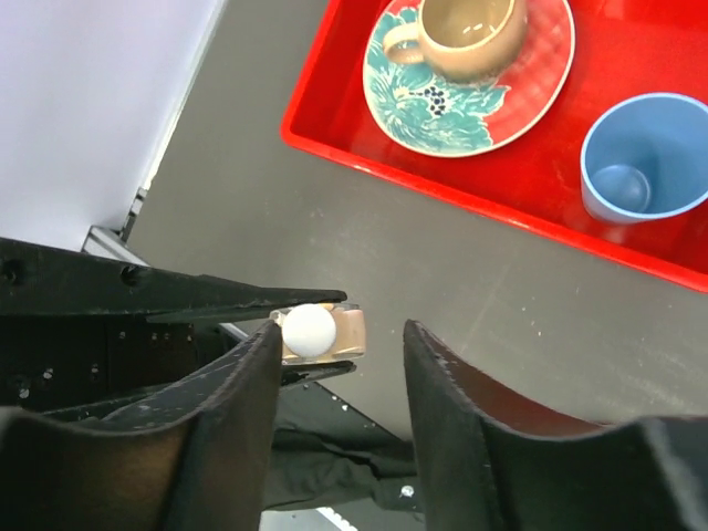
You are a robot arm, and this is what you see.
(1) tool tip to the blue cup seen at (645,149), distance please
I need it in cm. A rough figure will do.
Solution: Distance is 36 cm.
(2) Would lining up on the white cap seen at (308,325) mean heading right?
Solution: No.
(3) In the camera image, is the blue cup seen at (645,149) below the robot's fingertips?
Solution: No.
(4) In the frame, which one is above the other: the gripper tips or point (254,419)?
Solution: The gripper tips appear above point (254,419) in the frame.
